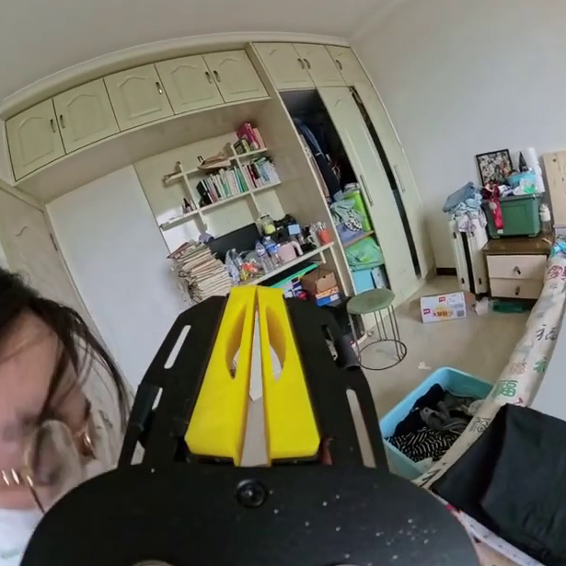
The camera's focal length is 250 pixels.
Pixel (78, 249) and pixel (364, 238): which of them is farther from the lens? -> pixel (364, 238)
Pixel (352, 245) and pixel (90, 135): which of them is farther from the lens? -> pixel (352, 245)
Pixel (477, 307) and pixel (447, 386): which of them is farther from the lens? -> pixel (477, 307)
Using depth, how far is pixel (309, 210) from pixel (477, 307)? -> about 206 centimeters
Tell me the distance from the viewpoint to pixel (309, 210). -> about 254 centimeters
